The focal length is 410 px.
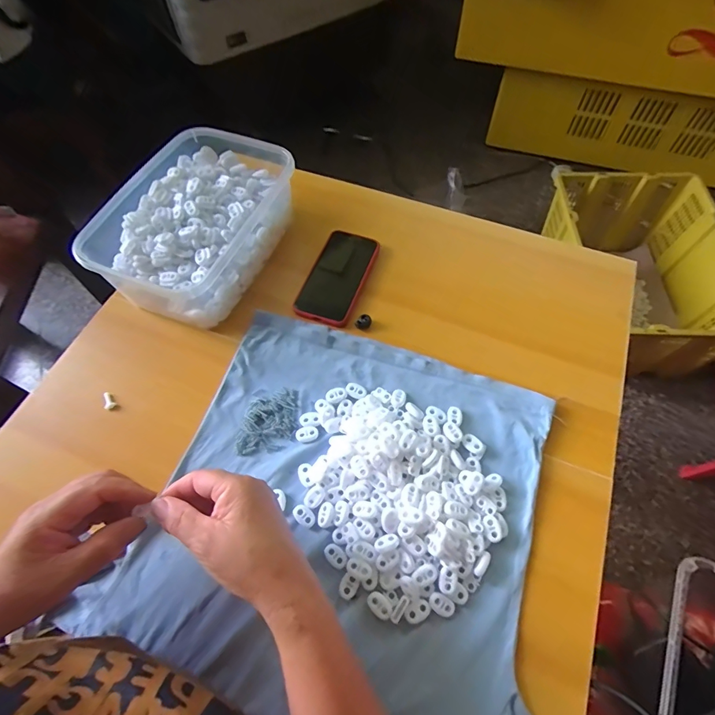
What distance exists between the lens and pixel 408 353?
1.532 feet

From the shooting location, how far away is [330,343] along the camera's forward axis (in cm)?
47.3

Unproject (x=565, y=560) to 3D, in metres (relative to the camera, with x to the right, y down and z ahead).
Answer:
(0.185, 0.181, 0.368)

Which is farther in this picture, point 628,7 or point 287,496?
point 628,7

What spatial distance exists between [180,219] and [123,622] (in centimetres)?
40.7

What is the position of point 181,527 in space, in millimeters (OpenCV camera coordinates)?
(-125, 120, 292)

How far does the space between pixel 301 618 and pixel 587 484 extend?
292 millimetres

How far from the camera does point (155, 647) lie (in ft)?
1.132

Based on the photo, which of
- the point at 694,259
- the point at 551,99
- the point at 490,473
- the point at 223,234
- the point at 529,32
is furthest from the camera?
the point at 551,99

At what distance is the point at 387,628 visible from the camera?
346mm

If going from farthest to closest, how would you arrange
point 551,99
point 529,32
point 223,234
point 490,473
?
point 551,99 → point 529,32 → point 223,234 → point 490,473

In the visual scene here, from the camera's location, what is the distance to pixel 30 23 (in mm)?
994

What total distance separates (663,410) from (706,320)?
0.780 feet

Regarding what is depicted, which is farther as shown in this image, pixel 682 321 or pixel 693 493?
pixel 682 321

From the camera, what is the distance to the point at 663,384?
3.485 ft

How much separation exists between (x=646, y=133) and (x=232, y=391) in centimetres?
150.8

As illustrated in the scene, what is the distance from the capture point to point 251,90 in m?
1.218

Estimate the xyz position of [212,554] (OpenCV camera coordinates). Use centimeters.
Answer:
(-9.8, 13.3, 28.0)

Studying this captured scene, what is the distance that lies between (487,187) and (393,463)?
1.297 metres

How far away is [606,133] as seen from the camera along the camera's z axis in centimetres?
130.6

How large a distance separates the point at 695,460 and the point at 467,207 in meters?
0.946

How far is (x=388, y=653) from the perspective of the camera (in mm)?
337

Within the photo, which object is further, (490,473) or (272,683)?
(490,473)
